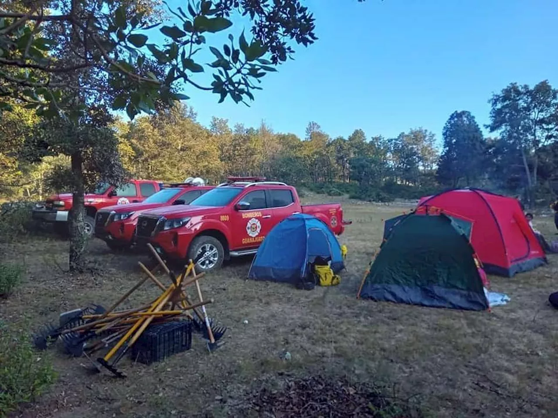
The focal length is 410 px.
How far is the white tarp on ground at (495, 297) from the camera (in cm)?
591.8
